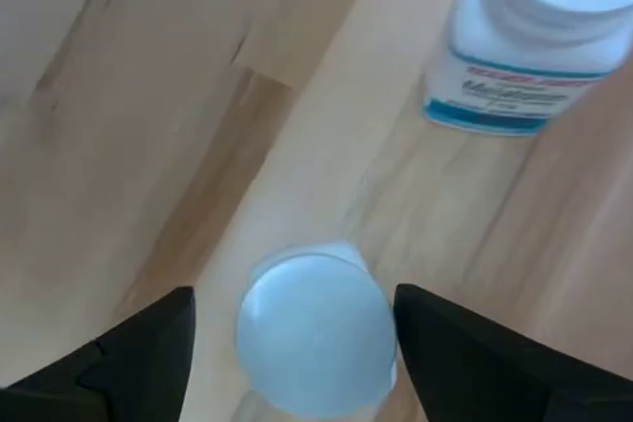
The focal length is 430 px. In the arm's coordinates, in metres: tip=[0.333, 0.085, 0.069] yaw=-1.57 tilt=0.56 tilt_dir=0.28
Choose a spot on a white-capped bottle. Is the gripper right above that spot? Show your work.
White-capped bottle: at (315, 335)
Going straight down, the gripper lands at: (294, 306)
Gap right in the image: about 0.005 m
Gap up in the image: about -0.007 m
Image right, in the arm's axes = (cos(yaw), sin(yaw)) = (cos(-1.57), sin(-1.57)) = (0.001, -1.000)
Image up, in the arm's axes = (-sin(yaw), cos(yaw)) = (1.000, 0.001)
Move = gap right * image right + gap up * image up = 0.005 * (0.001, -1.000) + (-0.007) * (1.000, 0.001) = (-0.007, -0.005) m
Target = tip + move = (0.333, 0.085) + (-0.007, -0.005) = (0.326, 0.080) m
Distance to move = sqrt((-0.007)^2 + (-0.005)^2) = 0.009 m
Lined up (within 0.02 m)? 0.009 < 0.02, so yes
